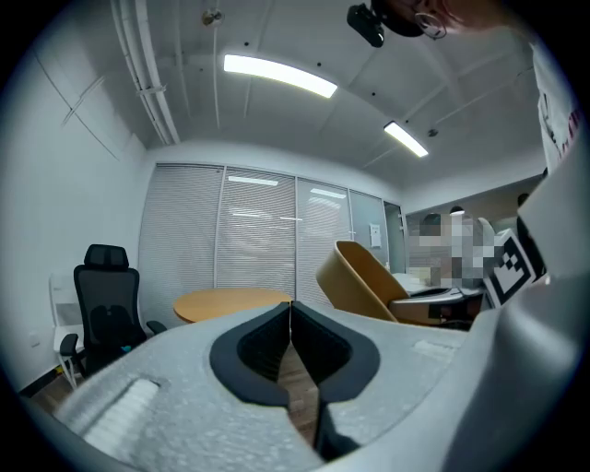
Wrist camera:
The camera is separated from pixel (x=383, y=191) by 308.0 cm.
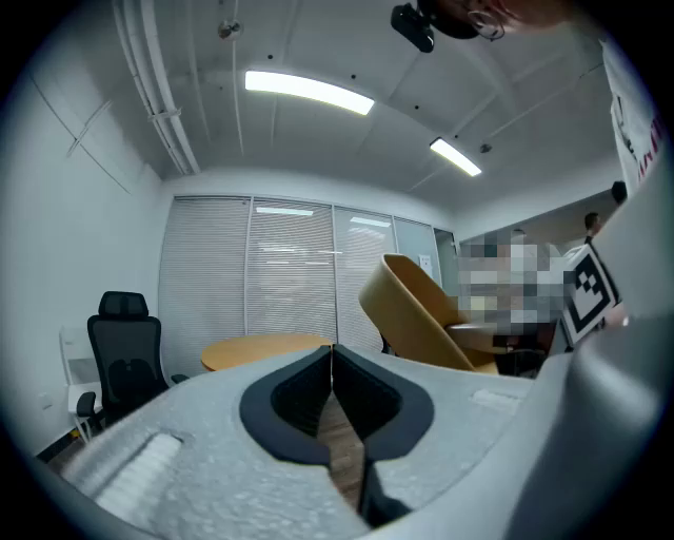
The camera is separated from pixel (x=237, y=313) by 157.1 cm.
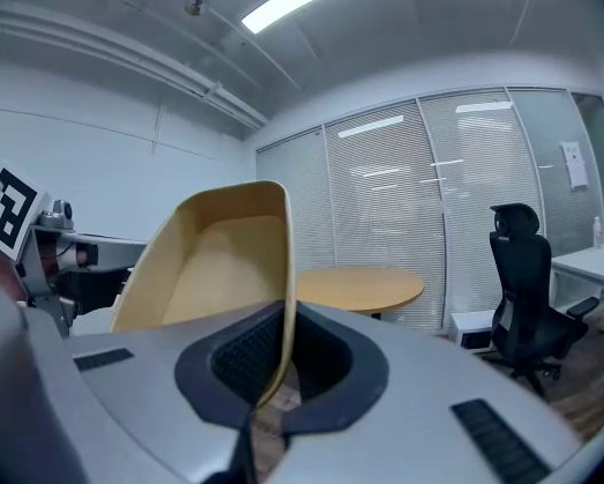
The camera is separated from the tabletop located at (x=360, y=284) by 111.5 cm.
